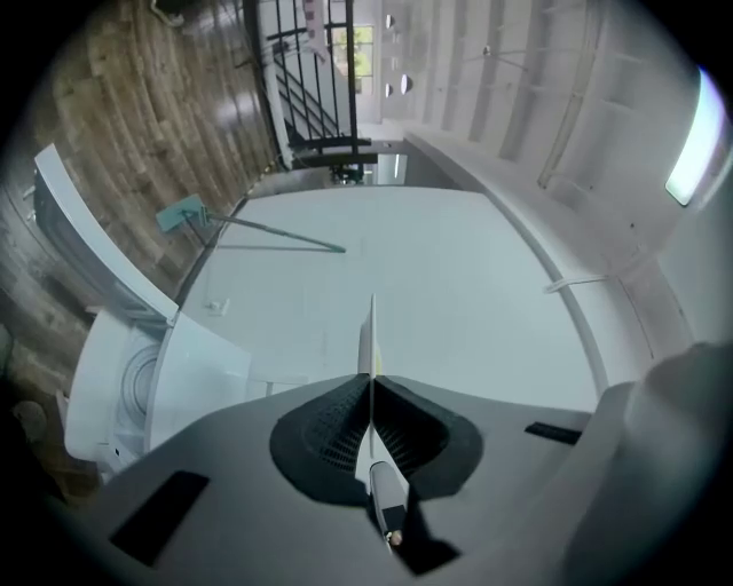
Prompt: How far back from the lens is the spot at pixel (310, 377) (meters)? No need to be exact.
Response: 0.50 m.

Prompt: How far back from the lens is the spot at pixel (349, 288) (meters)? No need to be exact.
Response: 0.69 m.

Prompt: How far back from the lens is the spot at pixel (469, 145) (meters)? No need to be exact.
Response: 2.58 m.

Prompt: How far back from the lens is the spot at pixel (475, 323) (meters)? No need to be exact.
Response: 0.60 m.

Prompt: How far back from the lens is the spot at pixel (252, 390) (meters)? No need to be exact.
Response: 0.44 m.

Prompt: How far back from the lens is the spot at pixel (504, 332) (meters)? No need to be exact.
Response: 0.57 m.

